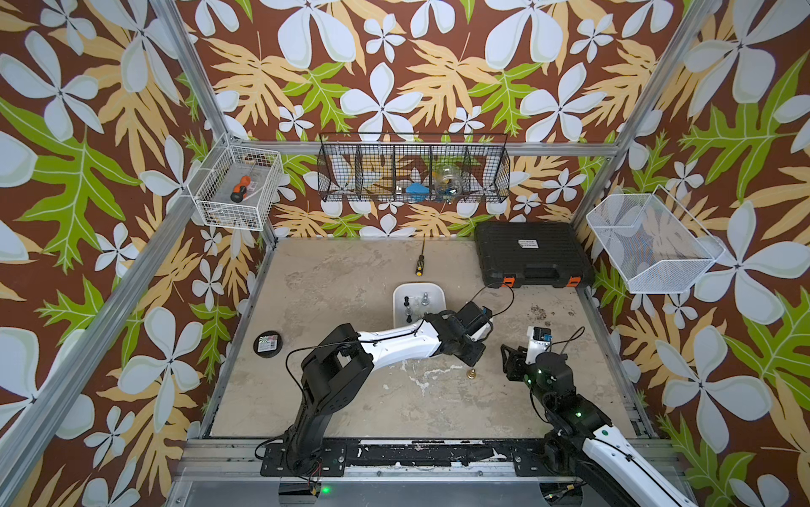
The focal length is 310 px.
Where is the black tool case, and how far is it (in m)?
(519, 254), 1.111 m
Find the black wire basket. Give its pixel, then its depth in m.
(458, 169), 0.992 m
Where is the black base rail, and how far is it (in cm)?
(522, 462), 75.3 cm
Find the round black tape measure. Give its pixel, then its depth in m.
(266, 343), 0.932 m
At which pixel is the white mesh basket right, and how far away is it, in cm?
(655, 243), 82.7 cm
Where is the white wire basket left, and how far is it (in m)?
(212, 186), 0.835 m
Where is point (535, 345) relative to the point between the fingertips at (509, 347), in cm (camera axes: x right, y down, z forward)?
2.8, -2.9, -10.4
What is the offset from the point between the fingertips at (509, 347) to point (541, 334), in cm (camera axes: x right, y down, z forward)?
3.2, -5.9, -12.3
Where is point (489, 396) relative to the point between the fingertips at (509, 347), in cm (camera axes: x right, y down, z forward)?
-5.1, 14.1, 1.3
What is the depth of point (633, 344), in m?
0.915
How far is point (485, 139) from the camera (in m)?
0.945
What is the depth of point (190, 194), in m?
0.739
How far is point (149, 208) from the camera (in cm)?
66.2
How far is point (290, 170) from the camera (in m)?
1.031
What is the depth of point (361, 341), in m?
0.517
